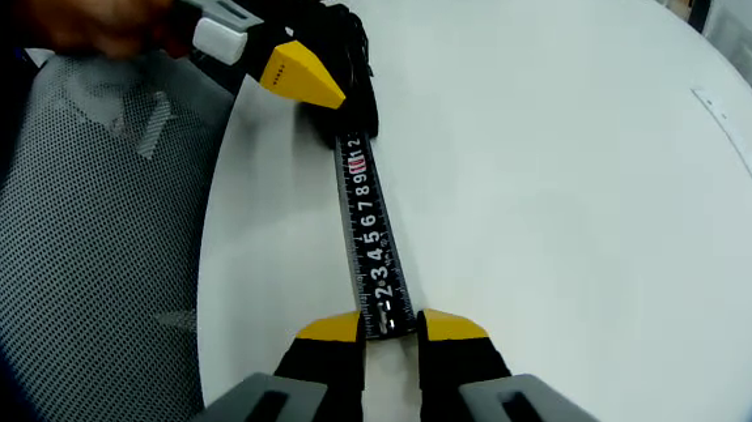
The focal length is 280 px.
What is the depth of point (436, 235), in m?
0.15
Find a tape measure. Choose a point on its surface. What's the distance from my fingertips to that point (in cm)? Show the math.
Where the fingertips would meet: pixel (402, 307), depth ≈ 12.5 cm
Tape measure: pixel (387, 312), depth ≈ 11.4 cm
Forward = object depth − fingertip depth = 11.4 − 12.5 = -1.1 cm
Right of the fingertips ≈ -0.7 cm
Down from the fingertips ≈ -0.3 cm
Total distance = √(forward² + right² + down²) = √((-1.1)² + (-0.7)² + (-0.3)²) = 1.3 cm
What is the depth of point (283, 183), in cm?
18.7
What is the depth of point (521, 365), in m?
0.10
